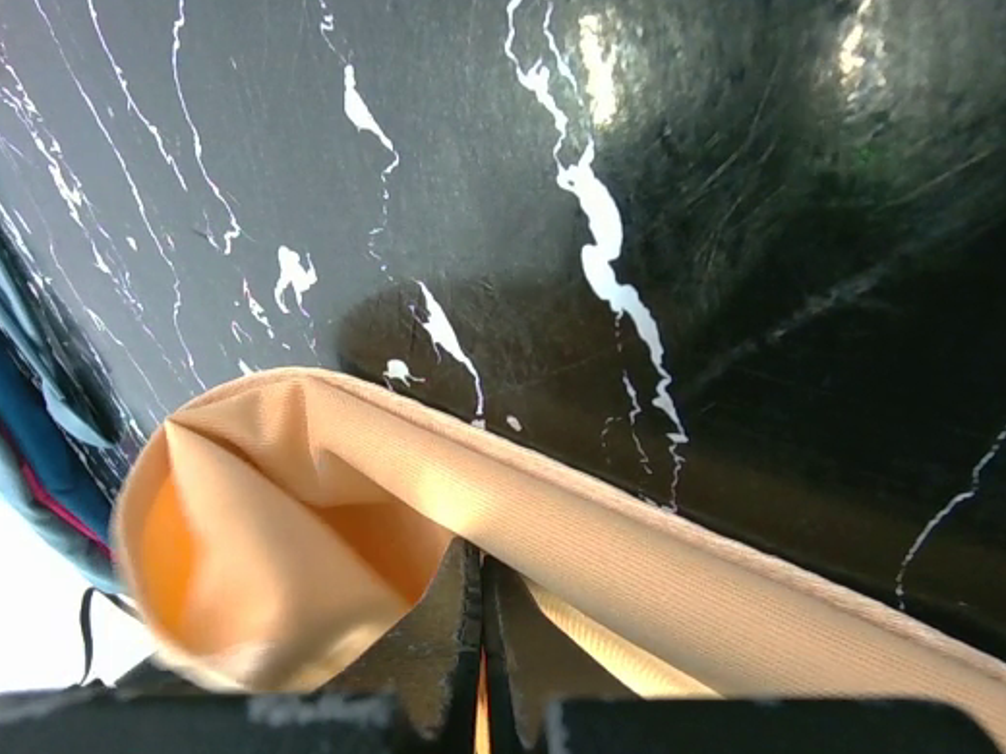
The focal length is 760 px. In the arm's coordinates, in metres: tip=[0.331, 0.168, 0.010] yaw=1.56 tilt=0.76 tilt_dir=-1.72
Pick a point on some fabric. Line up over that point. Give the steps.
Fabric: pixel (287, 513)
Where the gripper would land: (496, 549)
Error right in the image ≈ -0.029 m
Error up in the image ≈ 0.012 m
Image right, in the arm's axes = (cos(yaw), sin(yaw)) = (cos(1.56), sin(1.56)) = (0.011, 1.000)
Image up, in the arm's axes = (-sin(yaw), cos(yaw)) = (-1.000, 0.011)
Move = error right × image right + error up × image up = -0.029 × (0.011, 1.000) + 0.012 × (-1.000, 0.011) = (-0.012, -0.029) m
Target = tip + move = (0.331, 0.168) + (-0.012, -0.029) = (0.319, 0.139) m
Length of the move = √((-0.012)² + (-0.029)²) = 0.031 m
Already lined up (within 0.02 m)? 0.031 ≥ 0.02, so no
